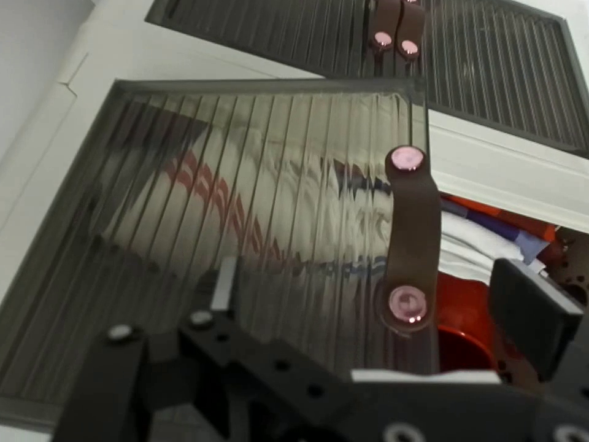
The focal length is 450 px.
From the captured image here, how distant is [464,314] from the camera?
0.355 metres

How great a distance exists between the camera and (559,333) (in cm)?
12.4

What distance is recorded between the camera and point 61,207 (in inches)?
9.52

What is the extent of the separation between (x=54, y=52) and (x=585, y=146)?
0.698 meters

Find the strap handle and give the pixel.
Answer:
(413, 233)

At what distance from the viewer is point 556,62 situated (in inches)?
17.45

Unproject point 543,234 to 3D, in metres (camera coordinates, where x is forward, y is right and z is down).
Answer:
(0.364, 0.197, 0.011)

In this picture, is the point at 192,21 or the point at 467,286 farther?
the point at 467,286

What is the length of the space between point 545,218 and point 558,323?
0.244 metres

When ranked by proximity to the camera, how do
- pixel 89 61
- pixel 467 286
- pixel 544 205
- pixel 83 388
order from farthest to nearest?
pixel 467 286 > pixel 544 205 > pixel 89 61 > pixel 83 388

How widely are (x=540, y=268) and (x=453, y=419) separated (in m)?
0.334

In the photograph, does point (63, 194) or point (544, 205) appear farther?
point (544, 205)

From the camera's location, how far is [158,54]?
31.0cm

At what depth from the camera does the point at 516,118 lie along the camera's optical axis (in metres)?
0.381

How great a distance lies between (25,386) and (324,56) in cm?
29.6

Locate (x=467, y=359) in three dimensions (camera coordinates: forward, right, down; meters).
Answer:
(0.367, 0.139, 0.111)

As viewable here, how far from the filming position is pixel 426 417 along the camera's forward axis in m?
0.085

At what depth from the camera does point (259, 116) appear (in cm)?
31.8
